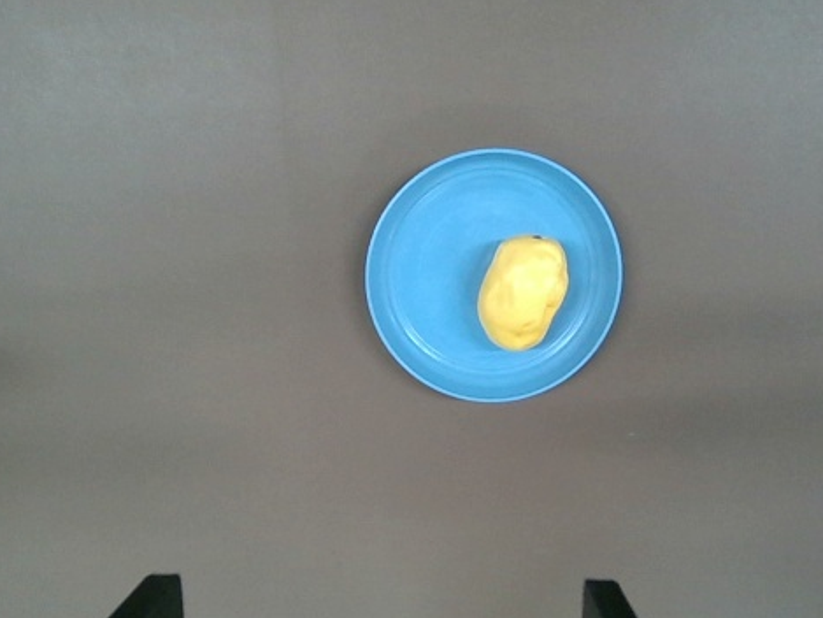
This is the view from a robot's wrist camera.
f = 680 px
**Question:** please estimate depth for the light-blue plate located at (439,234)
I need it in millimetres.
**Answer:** Roughly 533 mm from the viewpoint.

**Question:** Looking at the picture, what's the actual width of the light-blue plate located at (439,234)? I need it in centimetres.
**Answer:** About 19.9 cm.

